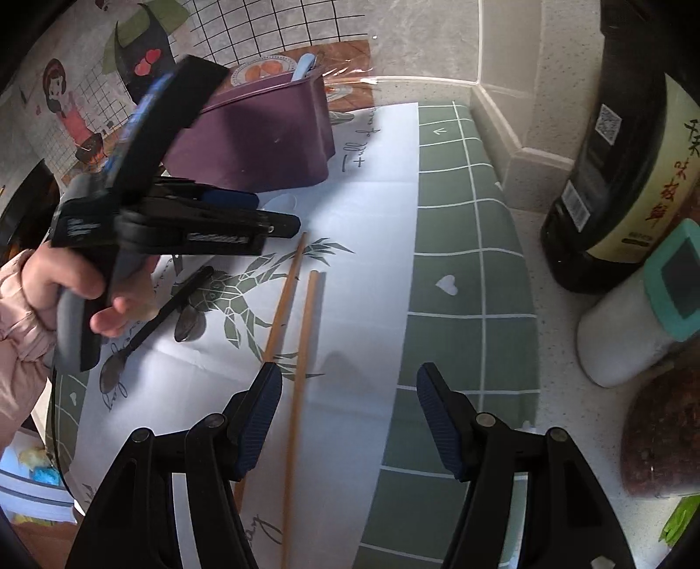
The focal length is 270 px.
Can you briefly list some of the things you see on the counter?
Chopsticks, spoons, container, bottle, jars, mat
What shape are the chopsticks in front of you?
Long, thin and straight
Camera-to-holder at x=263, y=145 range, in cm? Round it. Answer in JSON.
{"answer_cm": 20}
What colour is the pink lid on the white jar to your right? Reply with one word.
Teal
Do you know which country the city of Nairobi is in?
Kenya
